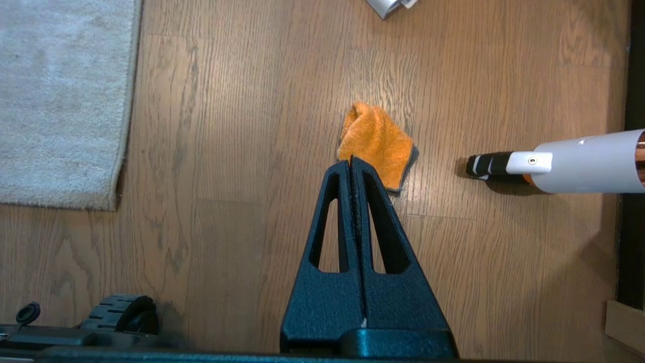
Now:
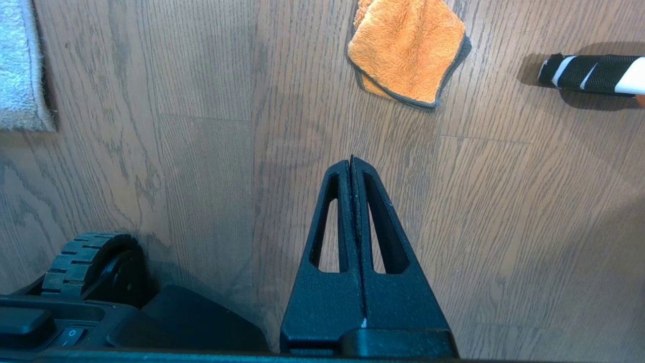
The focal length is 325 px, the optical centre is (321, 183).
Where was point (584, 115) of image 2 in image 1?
[507, 199]
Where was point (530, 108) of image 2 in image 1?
[468, 193]
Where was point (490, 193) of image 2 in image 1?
[451, 260]
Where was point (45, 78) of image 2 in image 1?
[121, 172]
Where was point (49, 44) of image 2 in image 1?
[130, 150]
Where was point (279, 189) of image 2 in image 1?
[284, 258]
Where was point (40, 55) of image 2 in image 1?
[123, 157]
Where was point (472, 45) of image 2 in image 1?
[420, 151]
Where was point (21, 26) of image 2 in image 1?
[117, 138]
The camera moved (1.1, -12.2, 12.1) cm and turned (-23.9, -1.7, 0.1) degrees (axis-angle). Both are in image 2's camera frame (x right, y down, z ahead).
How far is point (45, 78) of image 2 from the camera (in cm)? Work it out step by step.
Same point in image 1: (121, 172)
Lens distortion: small
Corrected for the turn = (121, 172) rotated by (23.9, 1.7, -0.1) degrees = (113, 28)
Shift in x = 113 − 45 = 68 px
Pixels from centre = 113 − 321 = -208 px
Depth = (focal length × move right − pixels from centre × move ahead) / shift = (325 × 1.1 − (-208) × 12.1) / 68 = (357.5 − (-2516.8)) / 68 = 2874.3 / 68 = 42.3 cm
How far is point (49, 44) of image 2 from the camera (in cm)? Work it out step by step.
Same point in image 1: (130, 150)
Lens distortion: small
Corrected for the turn = (130, 150) rotated by (23.9, 1.7, -0.1) degrees = (117, 0)
Shift in x = 117 − 49 = 68 px
Pixels from centre = 117 − 321 = -204 px
Depth = (focal length × move right − pixels from centre × move ahead) / shift = (325 × 1.1 − (-204) × 12.1) / 68 = (357.5 − (-2468.4)) / 68 = 2825.9 / 68 = 41.6 cm
